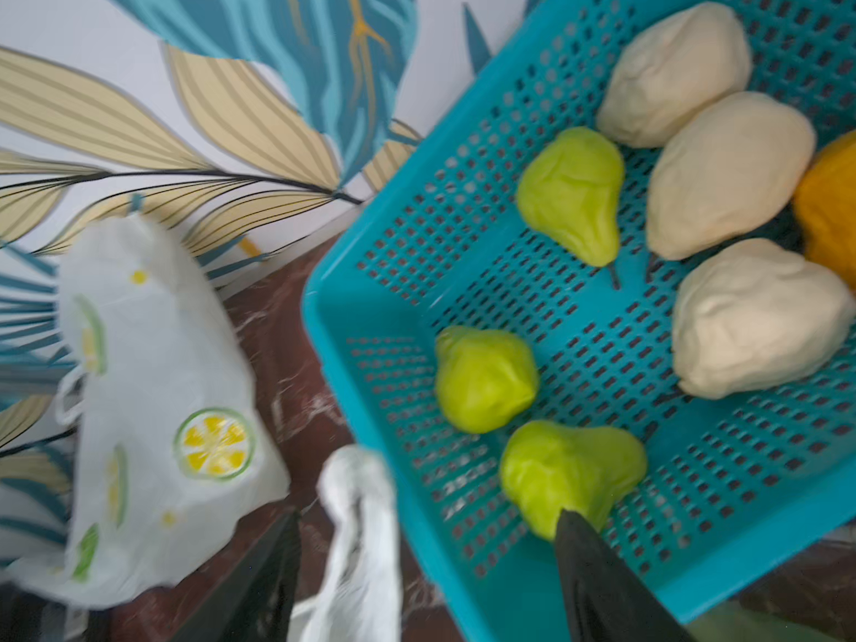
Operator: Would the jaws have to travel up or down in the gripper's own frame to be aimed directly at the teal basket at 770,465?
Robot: Down.
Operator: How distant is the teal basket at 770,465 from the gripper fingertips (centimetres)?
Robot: 16.6 centimetres.
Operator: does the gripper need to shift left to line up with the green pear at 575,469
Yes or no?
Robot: No.
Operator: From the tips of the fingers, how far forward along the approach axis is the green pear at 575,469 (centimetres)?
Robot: 9.0 centimetres.
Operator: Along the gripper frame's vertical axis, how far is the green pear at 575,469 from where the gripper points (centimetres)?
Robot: Down by 7.7 centimetres.
